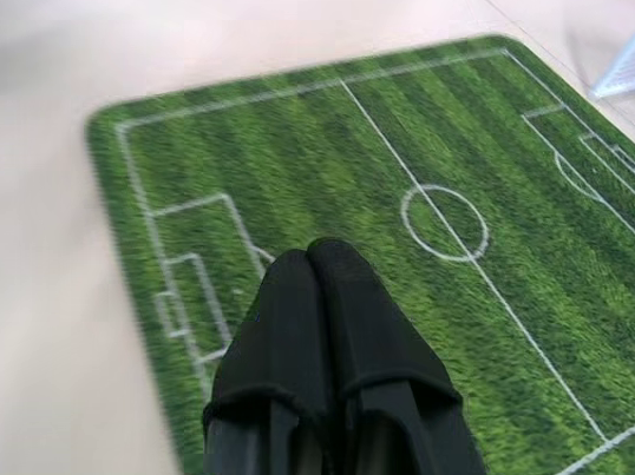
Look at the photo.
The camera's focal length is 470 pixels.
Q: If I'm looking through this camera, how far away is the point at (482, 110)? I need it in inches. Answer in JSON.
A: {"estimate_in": 9}
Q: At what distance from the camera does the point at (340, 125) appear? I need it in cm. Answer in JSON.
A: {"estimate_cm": 21}
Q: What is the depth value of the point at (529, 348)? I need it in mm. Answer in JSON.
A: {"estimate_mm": 156}
